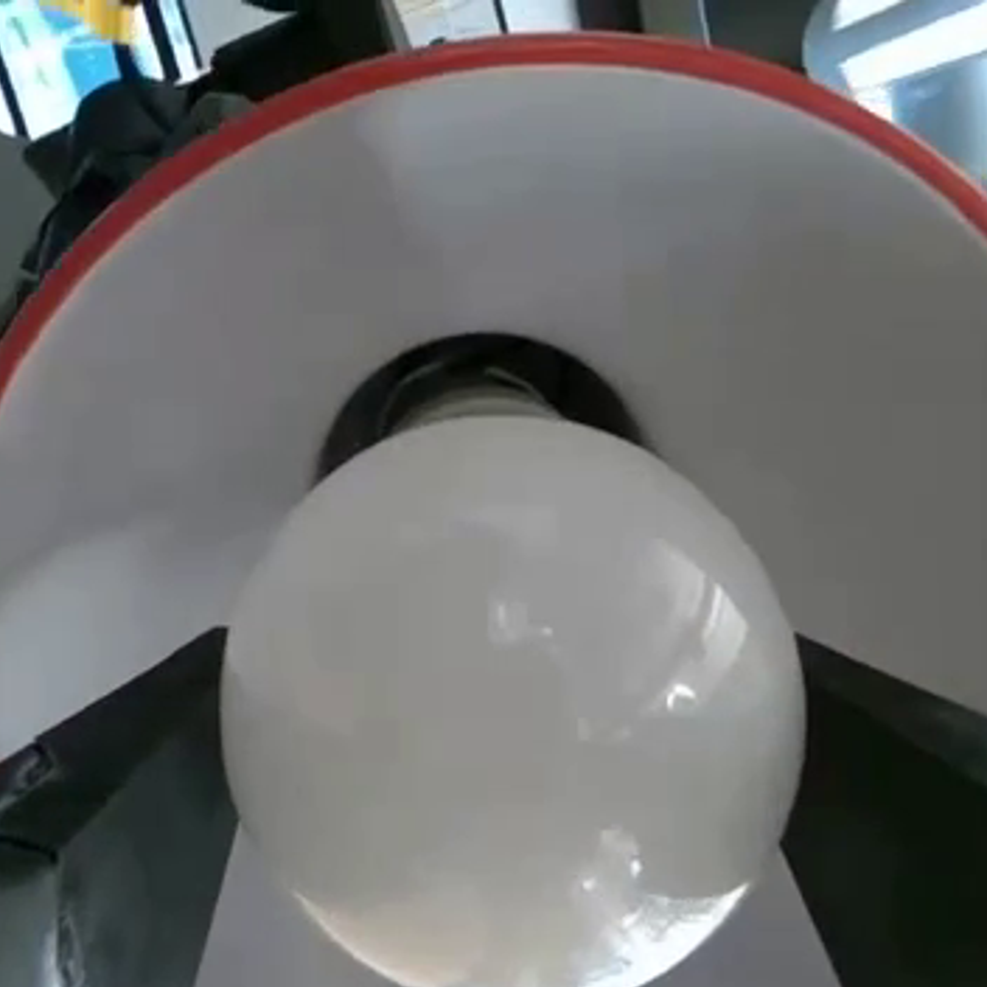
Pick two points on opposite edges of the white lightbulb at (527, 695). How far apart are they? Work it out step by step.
Physical size ≈ 5.4 cm
Edges: (309, 914), (714, 509)
Size in the image = √((714 - 309)² + (914 - 509)²) = 573 px
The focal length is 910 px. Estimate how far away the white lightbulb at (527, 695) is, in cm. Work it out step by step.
Distance = focal length × physical size / size in the image = 910 × 5.4 / 573 = 8.6 cm
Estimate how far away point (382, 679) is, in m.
0.08
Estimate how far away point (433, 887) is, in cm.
8.0
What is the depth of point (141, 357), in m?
0.12
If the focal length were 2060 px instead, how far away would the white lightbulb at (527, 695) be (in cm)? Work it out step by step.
Distance = focal length × physical size / size in the image = 2060 × 5.4 / 573 = 19.4 cm
